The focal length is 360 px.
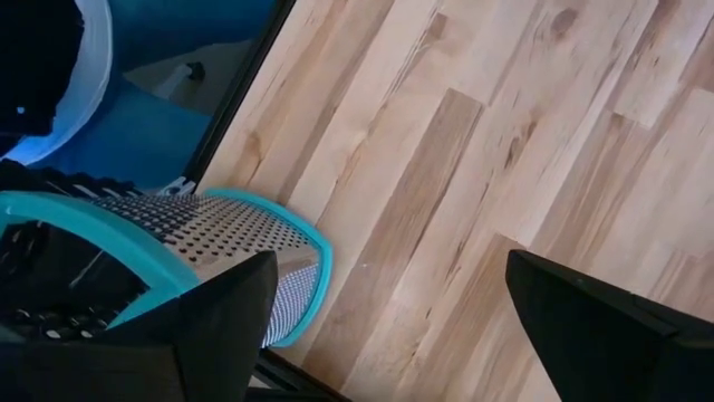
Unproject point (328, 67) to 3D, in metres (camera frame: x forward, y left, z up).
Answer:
(0.368, 0.037, 0.137)

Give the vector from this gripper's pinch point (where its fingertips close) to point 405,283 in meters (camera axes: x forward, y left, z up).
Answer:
(0.231, -0.027, -0.057)

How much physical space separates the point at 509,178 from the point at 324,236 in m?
0.182

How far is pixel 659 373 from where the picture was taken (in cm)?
5.9

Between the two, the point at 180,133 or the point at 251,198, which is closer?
the point at 251,198

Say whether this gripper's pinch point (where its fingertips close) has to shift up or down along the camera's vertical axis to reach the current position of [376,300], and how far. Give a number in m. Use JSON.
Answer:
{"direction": "down", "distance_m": 0.075}

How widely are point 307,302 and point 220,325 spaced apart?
0.256m

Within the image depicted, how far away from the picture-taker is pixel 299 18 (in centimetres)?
37.7

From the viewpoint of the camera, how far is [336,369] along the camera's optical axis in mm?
343

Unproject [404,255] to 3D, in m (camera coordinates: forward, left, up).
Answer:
(0.342, -0.037, -0.050)

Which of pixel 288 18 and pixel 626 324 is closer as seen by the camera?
pixel 626 324

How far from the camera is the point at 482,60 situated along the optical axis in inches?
13.57

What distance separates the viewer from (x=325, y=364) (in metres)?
0.345

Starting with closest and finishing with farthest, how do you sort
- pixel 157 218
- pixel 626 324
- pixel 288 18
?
pixel 626 324 < pixel 157 218 < pixel 288 18

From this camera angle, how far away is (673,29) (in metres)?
0.322

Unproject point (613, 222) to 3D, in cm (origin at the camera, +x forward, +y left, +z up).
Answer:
(31.7, -21.9, -1.8)

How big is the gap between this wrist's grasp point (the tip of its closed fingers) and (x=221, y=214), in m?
0.195

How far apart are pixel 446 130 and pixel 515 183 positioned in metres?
0.081

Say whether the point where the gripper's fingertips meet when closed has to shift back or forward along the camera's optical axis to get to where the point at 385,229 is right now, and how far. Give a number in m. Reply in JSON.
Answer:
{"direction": "forward", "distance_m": 0.238}

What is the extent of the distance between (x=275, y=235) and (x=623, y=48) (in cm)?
35.0

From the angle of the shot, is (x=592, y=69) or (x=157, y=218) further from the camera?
(x=592, y=69)

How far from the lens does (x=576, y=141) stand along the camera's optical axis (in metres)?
0.327

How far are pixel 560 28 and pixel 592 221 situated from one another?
0.182 metres

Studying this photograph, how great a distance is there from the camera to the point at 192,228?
0.709 feet

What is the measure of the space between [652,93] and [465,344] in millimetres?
280

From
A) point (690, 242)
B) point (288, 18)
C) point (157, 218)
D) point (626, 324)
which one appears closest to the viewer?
point (626, 324)

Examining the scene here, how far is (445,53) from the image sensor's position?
13.80 inches
